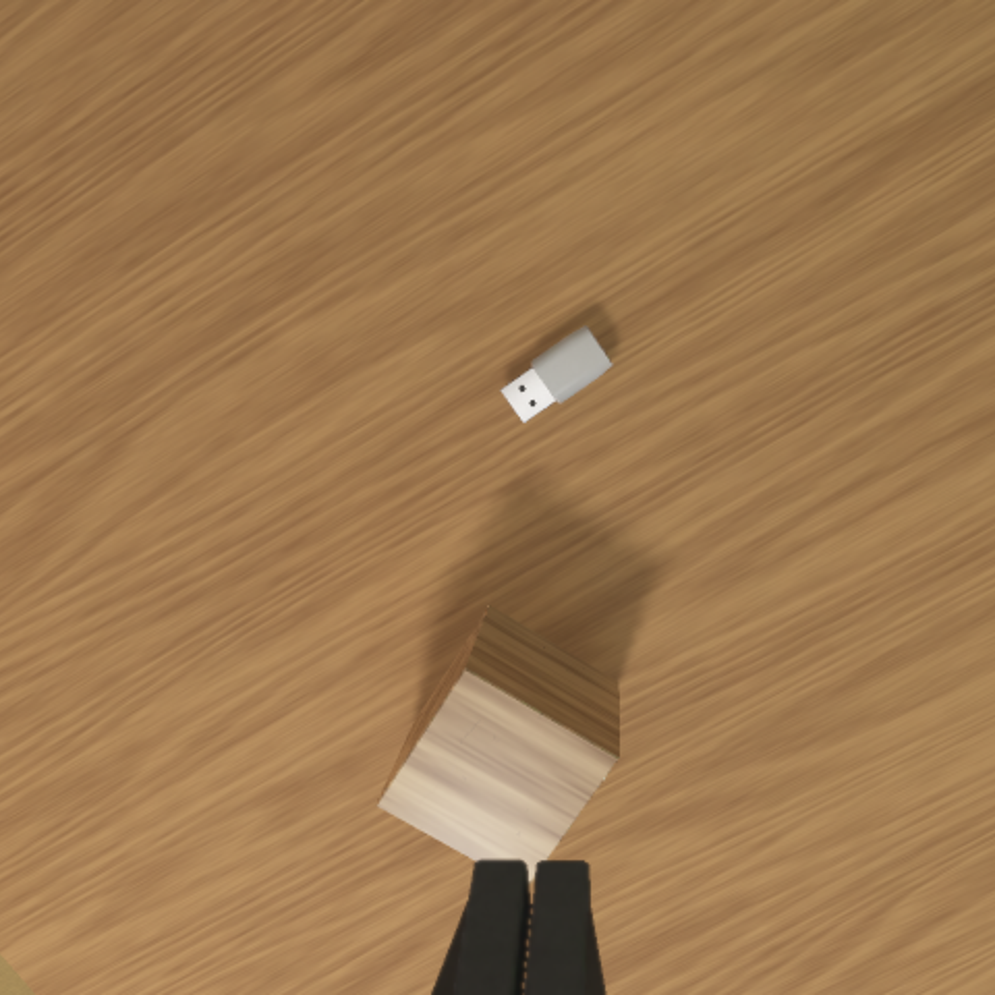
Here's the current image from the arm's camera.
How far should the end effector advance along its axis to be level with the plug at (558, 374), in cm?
Still 18.0 centimetres.
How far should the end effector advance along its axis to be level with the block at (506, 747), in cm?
Still 11.0 centimetres.
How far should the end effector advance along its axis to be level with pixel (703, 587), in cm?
Still 16.6 centimetres.
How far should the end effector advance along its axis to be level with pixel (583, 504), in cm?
Still 17.5 centimetres.
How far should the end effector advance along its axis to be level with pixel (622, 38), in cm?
Still 21.9 centimetres.
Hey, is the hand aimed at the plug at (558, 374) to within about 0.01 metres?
No.
